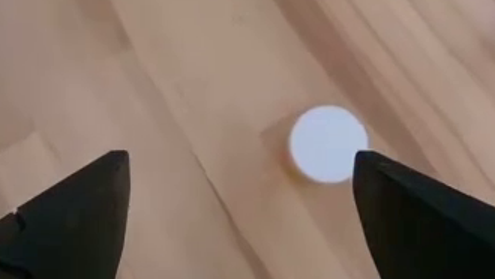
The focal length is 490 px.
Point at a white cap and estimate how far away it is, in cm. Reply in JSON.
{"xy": [327, 137], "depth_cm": 28.6}
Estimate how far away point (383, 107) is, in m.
0.35
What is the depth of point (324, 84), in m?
0.36
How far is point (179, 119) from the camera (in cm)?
35.9
